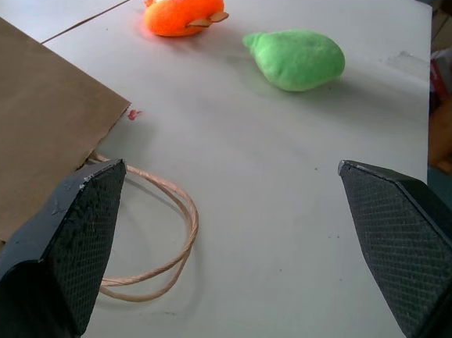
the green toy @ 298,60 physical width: 8.9cm
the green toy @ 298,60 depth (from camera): 29.9cm
